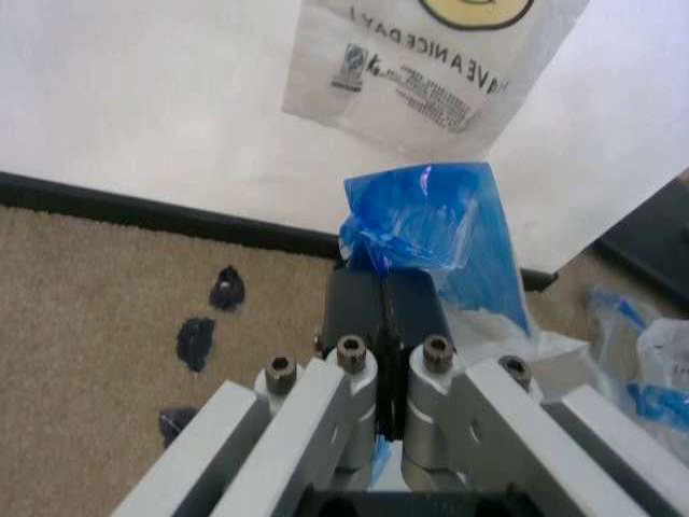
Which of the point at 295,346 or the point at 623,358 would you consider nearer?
the point at 295,346

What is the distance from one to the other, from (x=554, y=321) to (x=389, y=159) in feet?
1.842

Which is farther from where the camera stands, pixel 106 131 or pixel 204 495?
pixel 106 131

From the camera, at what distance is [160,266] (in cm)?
52.1

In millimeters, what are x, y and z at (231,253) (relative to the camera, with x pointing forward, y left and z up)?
(569, 179, 9)

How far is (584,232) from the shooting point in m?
0.667

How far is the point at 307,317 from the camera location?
0.578 metres

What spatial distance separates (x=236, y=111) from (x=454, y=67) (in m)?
0.254

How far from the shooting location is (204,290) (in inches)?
20.93

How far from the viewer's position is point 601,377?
2.400 feet

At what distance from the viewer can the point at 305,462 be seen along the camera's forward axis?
0.064m

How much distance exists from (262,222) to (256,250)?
0.155ft

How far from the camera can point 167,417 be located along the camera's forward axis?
0.454 meters

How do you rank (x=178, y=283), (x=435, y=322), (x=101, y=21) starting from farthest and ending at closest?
(x=178, y=283) → (x=101, y=21) → (x=435, y=322)

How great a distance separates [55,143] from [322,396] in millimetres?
507

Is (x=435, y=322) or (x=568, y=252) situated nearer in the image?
(x=435, y=322)

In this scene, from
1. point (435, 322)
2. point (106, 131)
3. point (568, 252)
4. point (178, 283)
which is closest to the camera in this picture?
point (435, 322)

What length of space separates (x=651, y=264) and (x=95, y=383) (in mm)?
1224

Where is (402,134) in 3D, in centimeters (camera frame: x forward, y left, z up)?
(45.4, -7.8, 12.3)

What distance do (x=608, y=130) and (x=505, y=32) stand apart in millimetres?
243

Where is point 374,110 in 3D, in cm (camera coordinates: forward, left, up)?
(42.5, -3.9, 13.7)

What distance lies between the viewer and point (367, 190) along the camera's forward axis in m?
0.134

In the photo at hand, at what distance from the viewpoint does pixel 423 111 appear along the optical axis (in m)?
0.429
